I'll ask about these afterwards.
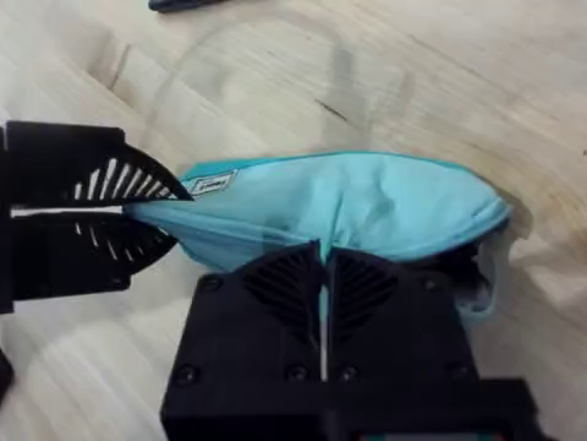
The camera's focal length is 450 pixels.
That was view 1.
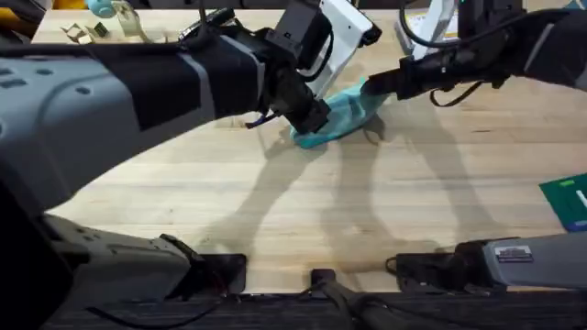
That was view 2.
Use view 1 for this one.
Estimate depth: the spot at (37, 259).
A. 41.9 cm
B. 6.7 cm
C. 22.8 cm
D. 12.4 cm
C.

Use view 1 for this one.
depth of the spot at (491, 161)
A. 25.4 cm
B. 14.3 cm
A.

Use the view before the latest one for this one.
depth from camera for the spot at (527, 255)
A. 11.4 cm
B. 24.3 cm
B.

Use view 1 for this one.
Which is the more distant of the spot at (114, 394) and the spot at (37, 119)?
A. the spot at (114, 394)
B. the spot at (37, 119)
B.

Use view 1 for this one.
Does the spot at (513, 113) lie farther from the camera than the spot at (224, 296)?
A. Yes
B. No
A.

